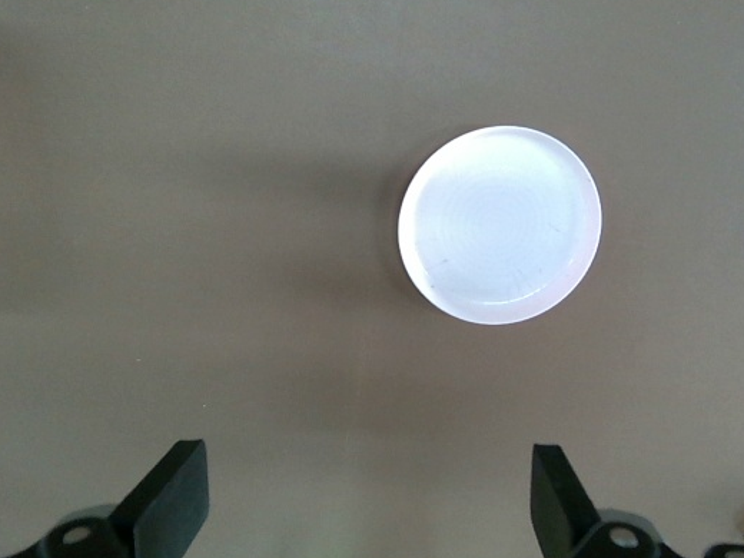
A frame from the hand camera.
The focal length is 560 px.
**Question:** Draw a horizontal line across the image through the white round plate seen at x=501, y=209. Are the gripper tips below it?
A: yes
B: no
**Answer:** A: yes

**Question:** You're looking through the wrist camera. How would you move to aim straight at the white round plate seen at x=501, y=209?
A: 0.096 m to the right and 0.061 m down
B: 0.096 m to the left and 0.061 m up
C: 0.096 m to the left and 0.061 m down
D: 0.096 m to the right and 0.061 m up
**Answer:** D: 0.096 m to the right and 0.061 m up

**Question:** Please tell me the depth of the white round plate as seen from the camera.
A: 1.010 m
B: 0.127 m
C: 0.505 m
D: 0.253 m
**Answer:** C: 0.505 m

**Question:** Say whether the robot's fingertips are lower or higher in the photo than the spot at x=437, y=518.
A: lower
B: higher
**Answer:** B: higher

